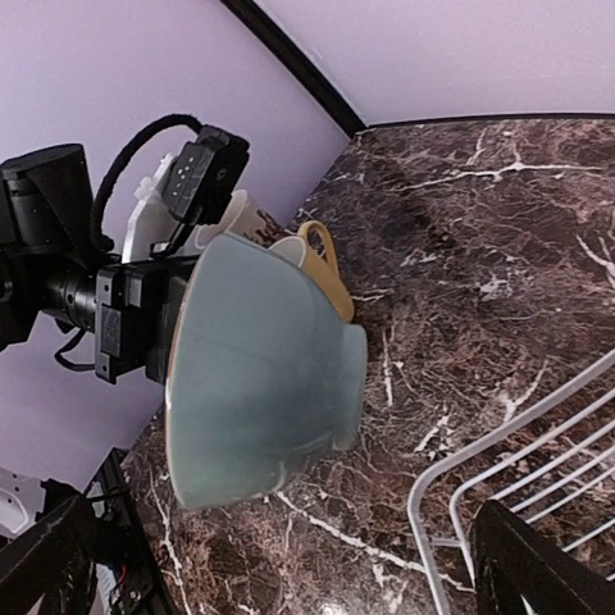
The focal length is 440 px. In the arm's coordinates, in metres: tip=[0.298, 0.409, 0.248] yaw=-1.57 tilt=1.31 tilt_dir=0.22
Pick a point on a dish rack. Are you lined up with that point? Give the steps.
Dish rack: pixel (597, 464)
Spot straight below the gripper: (517, 583)
Gap right in the image ≈ 0.074 m
Gap up in the image ≈ 0.059 m
Image right, in the arm's axes = (cos(yaw), sin(yaw)) = (cos(-1.57), sin(-1.57)) = (0.001, -1.000)
Image up, in the arm's axes = (-sin(yaw), cos(yaw)) = (1.000, 0.001)
Move = gap right × image right + gap up × image up = 0.074 × (0.001, -1.000) + 0.059 × (1.000, 0.001) = (0.059, -0.074) m
Target = tip + move = (0.298, 0.409) + (0.059, -0.074) = (0.357, 0.335) m
Distance to move = √(0.059² + (-0.074)²) = 0.095 m
Lined up (within 0.02 m)? 0.095 ≥ 0.02, so no
